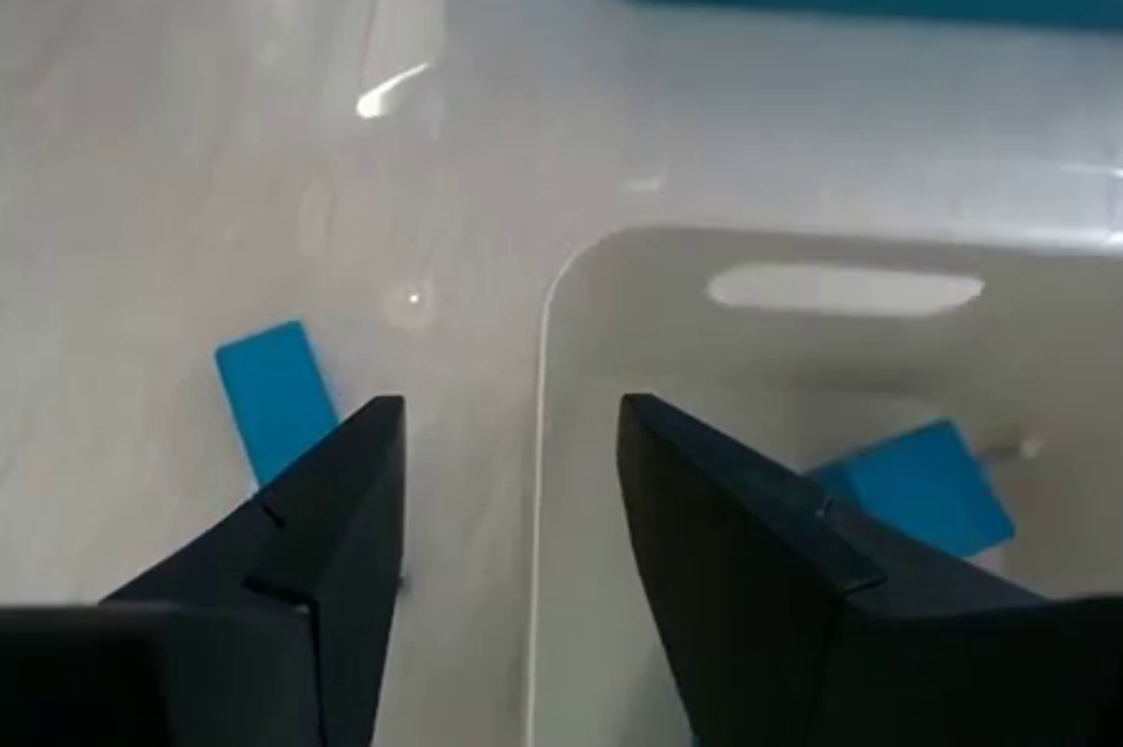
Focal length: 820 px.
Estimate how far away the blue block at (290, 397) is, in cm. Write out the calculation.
Real size ≈ 2.4 cm
Edges: (234, 417), (326, 385)
Size in the image = √((326 − 234)² + (417 − 385)²) = 97 px
Depth = focal length × real size ÷ size in the image = 820 × 2.4 ÷ 97 = 20.3 cm
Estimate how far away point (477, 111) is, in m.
0.261
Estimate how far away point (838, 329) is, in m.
0.188
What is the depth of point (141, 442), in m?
0.218
